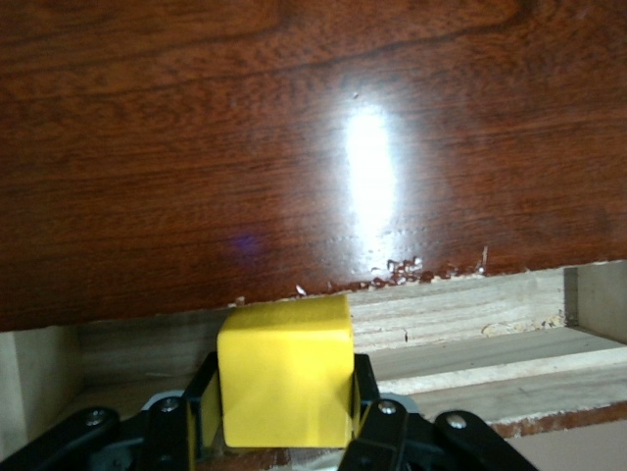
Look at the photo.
From the camera's point of view, is the yellow block at (285,373) more than 30 centimetres away? (yes/no) no
In this picture, how far from the camera is pixel (467,183)? Round it. I'd say 14 centimetres.
How far is it from pixel (610,128) over to the yellow block at (285,373)? Round it. Estimated: 16 centimetres.
Tell which is farther away: pixel (246,180) or pixel (132,337). Pixel (132,337) is deeper.
Please give distance of pixel (246,180) from pixel (583,321). Round it. I'd say 24 centimetres.
